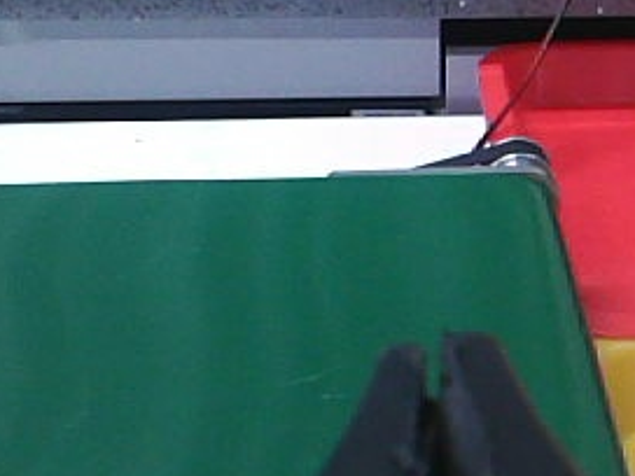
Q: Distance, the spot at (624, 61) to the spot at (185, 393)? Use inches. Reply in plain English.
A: 13.6 in
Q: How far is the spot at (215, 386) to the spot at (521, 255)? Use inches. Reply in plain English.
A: Approximately 3.9 in.
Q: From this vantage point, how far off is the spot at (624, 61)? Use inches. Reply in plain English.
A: Close to 22.0 in.
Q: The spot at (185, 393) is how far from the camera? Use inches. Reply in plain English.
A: The depth is 11.8 in.
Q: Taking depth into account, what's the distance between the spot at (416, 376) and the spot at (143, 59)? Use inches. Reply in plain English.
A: The distance is about 19.8 in.
